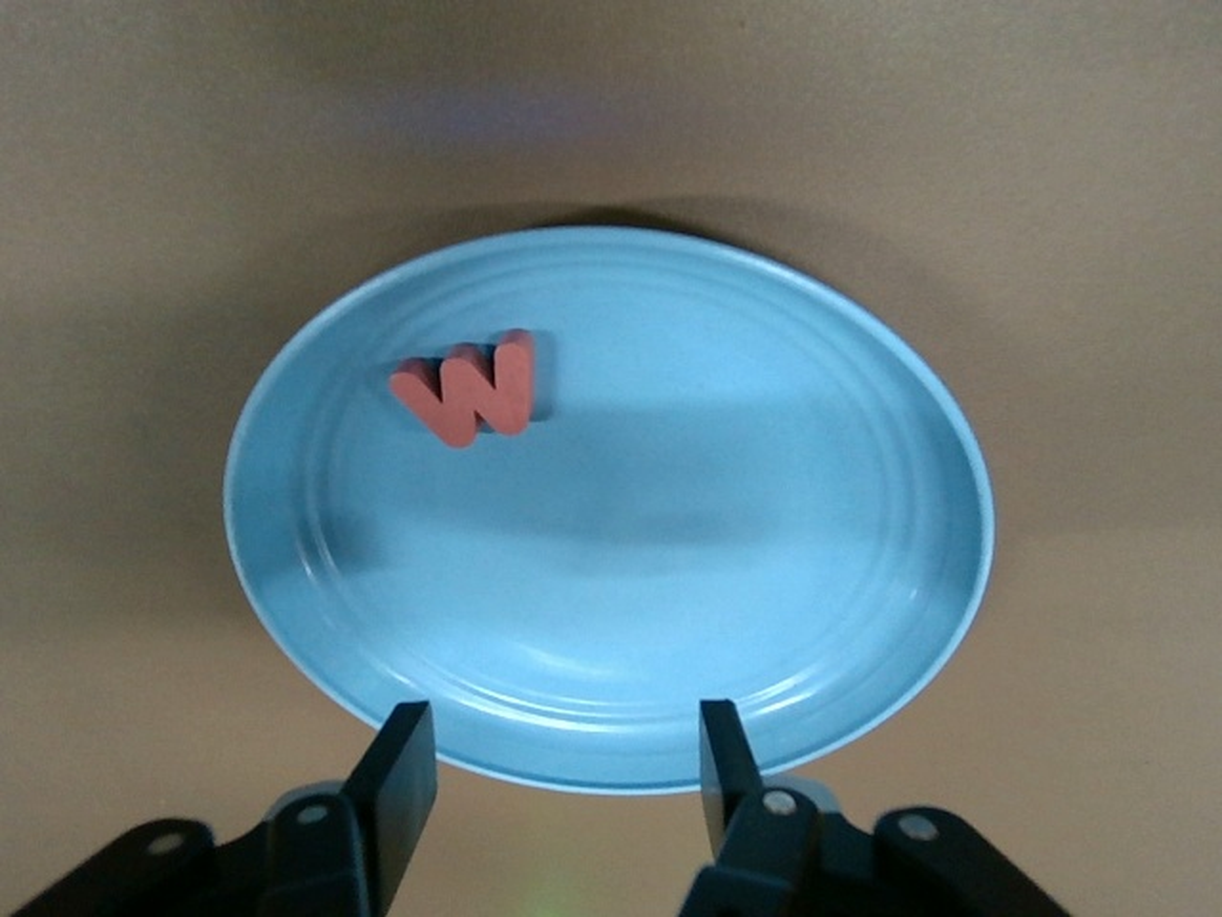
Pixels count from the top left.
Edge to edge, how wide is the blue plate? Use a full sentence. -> The span of the blue plate from edge to edge is 0.185 m.
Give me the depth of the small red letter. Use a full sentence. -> The small red letter sits 0.179 m from the camera.
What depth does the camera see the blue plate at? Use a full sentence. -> The blue plate has a depth from the camera of 0.205 m.
